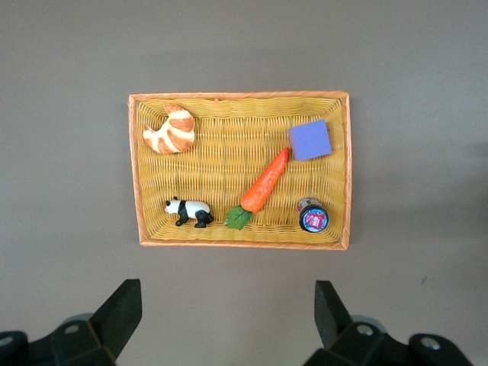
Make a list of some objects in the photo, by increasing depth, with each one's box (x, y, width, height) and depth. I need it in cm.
blue block: [288, 120, 44, 41]; 51.6 cm
croissant: [143, 104, 52, 50]; 54.8 cm
orange carrot: [240, 147, 49, 66]; 56.1 cm
panda figurine: [165, 197, 49, 31]; 58.3 cm
yellow wicker basket: [128, 91, 224, 159]; 58.7 cm

